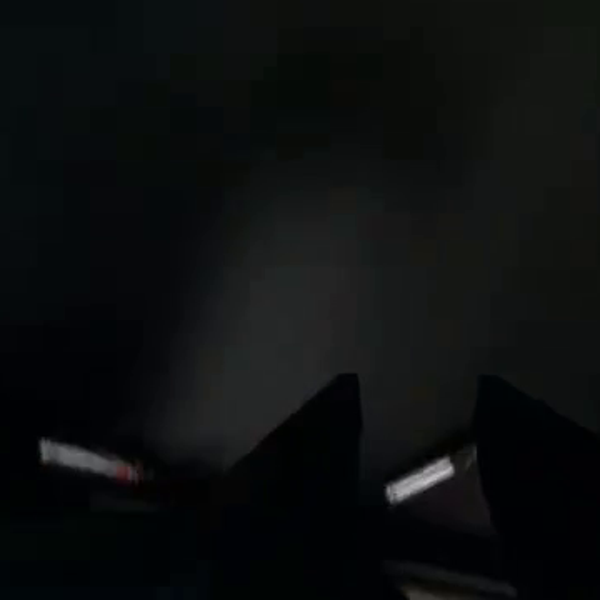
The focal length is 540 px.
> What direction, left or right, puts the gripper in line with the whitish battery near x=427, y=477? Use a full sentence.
For alignment with the whitish battery near x=427, y=477, the direction of travel is right.
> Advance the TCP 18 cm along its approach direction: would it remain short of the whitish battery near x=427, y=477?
no
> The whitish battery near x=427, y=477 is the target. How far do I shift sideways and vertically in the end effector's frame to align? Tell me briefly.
Shift 1.8 cm right and 9.4 cm down.
